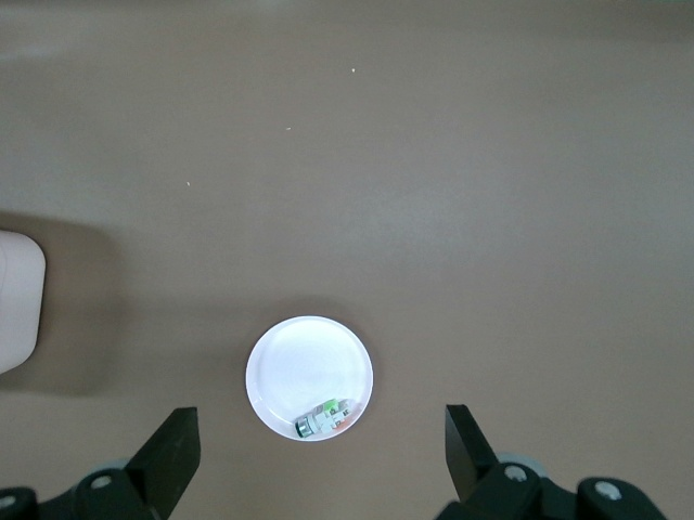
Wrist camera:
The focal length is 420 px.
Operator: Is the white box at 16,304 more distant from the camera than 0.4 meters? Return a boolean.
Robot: True
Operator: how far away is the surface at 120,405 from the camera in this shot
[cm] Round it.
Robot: ~62 centimeters
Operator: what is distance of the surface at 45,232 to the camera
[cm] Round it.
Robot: ~61 centimeters
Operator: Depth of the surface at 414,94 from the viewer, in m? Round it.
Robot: ~0.62 meters
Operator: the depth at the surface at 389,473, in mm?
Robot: ~634 millimeters
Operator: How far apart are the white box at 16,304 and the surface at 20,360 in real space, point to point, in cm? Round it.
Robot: ~9 centimeters
